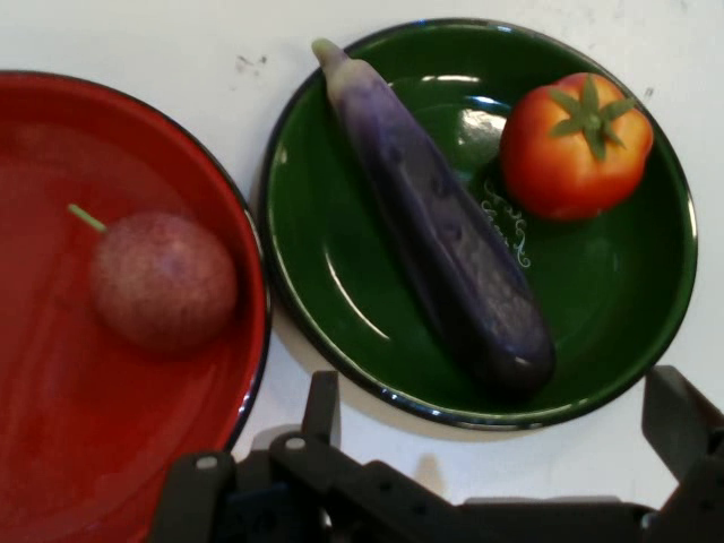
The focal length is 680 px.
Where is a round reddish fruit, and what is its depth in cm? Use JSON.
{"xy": [162, 282], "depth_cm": 28.5}
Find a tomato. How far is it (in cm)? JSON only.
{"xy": [576, 146], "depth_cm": 32.5}
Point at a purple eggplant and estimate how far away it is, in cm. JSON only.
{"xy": [447, 221], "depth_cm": 33.0}
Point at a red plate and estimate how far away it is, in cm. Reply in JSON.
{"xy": [68, 396], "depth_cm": 31.9}
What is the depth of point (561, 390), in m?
0.327
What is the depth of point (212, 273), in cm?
29.7
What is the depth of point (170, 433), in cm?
31.7
